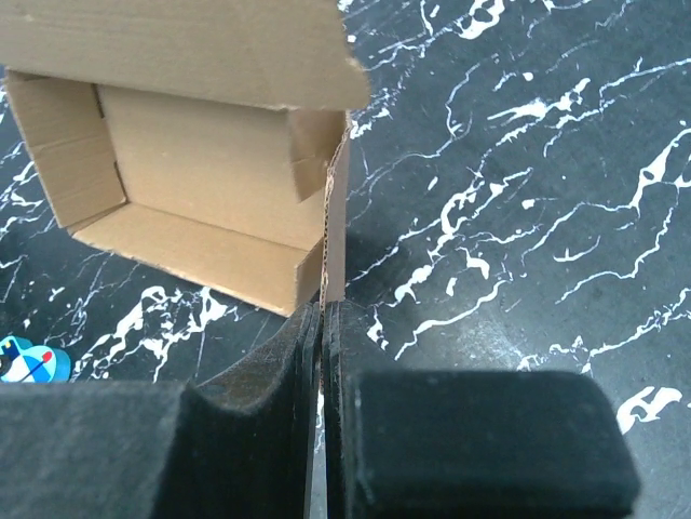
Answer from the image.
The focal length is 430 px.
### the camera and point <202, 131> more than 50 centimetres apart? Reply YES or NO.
NO

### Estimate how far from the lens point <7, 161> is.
approximately 40.9 centimetres

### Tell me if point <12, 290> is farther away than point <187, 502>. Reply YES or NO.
YES

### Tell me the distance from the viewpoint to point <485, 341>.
approximately 24.0 centimetres

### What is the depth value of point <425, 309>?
approximately 25.4 centimetres

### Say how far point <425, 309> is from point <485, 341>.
approximately 3.8 centimetres

